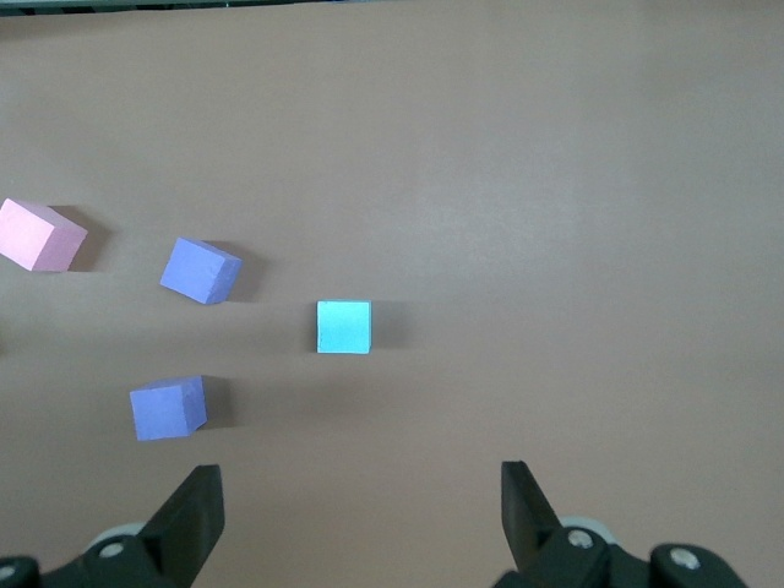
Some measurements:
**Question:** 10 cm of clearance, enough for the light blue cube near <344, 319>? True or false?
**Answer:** true

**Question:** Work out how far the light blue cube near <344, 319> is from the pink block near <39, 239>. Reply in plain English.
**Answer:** That's roughly 36.2 cm.

